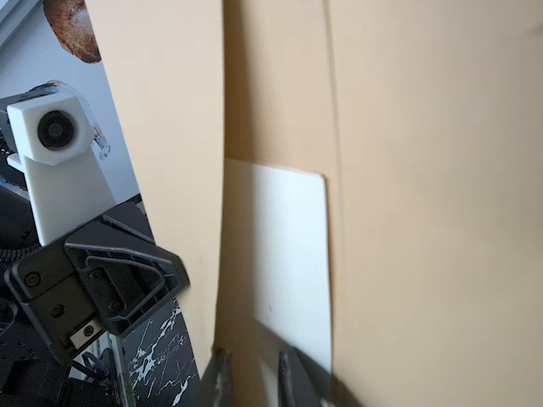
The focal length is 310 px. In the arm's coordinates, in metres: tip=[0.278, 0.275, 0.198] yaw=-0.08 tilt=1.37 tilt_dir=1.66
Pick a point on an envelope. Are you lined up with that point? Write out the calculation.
Envelope: pixel (341, 39)
Spot straight below the gripper: (269, 369)
Offset right in the image ≈ 0.064 m
Offset up in the image ≈ 0.022 m
Image right, in the arm's axes = (cos(yaw), sin(yaw)) = (cos(-0.08), sin(-0.08)) = (0.997, -0.080)
Image up, in the arm's axes = (-sin(yaw), cos(yaw)) = (0.080, 0.997)
Move = offset right × image right + offset up × image up = 0.064 × (0.997, -0.080) + 0.022 × (0.080, 0.997) = (0.066, 0.017) m
New position = tip + move = (0.278, 0.275) + (0.066, 0.017) = (0.344, 0.292) m
Length of the move = √(0.066² + 0.017²) = 0.068 m
Lined up (within 0.02 m)? 0.068 ≥ 0.02, so no
